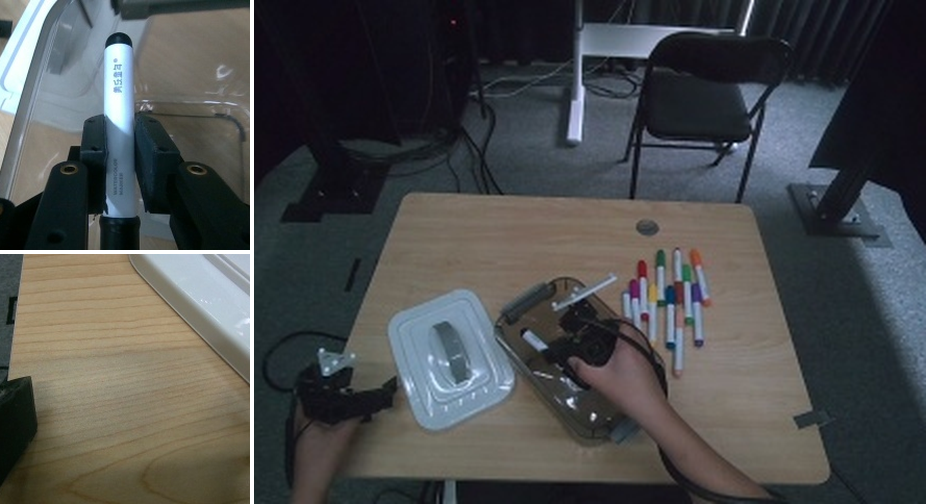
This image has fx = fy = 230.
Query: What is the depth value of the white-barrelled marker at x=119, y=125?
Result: The camera sees the white-barrelled marker at x=119, y=125 at a depth of 9.8 cm.
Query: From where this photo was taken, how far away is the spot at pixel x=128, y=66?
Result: Judging by eye, the spot at pixel x=128, y=66 is 11.1 cm from the camera.
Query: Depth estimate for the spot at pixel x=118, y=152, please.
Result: The camera sees the spot at pixel x=118, y=152 at a depth of 9.5 cm.
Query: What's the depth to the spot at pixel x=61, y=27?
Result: Along the camera's viewing axis, the spot at pixel x=61, y=27 is 12.6 cm out.
